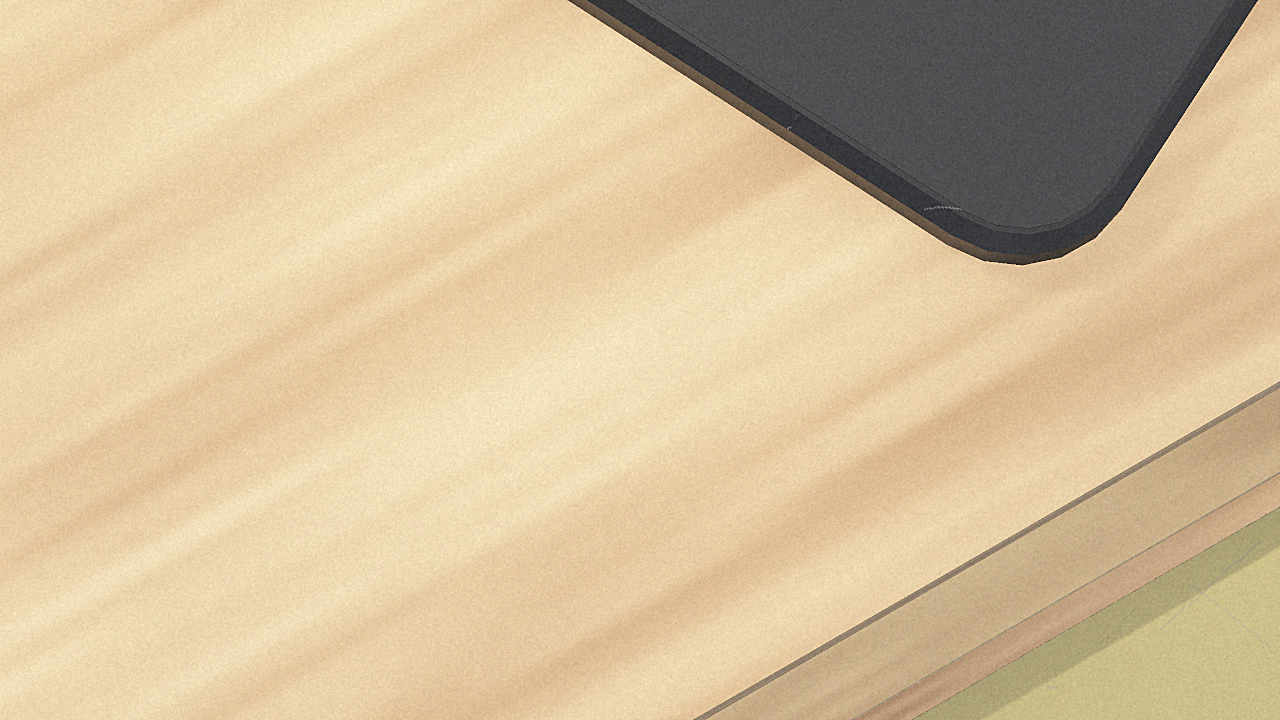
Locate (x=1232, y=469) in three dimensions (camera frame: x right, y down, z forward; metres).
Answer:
(0.089, 0.016, 0.639)

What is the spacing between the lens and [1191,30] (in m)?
0.35

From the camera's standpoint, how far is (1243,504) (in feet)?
3.03

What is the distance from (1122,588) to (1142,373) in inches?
22.49

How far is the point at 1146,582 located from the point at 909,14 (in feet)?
1.91

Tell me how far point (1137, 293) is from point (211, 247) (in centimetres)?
7.8

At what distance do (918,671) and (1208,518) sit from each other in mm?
299

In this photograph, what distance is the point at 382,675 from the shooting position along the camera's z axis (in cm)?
35.2

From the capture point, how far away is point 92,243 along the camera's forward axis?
357 mm

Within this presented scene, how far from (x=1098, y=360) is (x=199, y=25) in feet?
0.27

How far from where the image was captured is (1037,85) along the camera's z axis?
1.149 feet

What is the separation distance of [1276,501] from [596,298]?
23.06 inches

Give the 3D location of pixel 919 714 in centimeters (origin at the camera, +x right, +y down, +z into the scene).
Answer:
(6.0, 7.7, 91.7)

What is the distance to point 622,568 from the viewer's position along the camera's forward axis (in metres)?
0.35

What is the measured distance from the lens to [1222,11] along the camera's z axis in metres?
0.35

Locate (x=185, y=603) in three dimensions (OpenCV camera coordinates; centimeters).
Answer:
(-3.8, 2.0, 35.3)

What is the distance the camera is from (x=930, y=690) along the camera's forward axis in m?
0.92

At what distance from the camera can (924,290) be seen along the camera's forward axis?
35.6cm
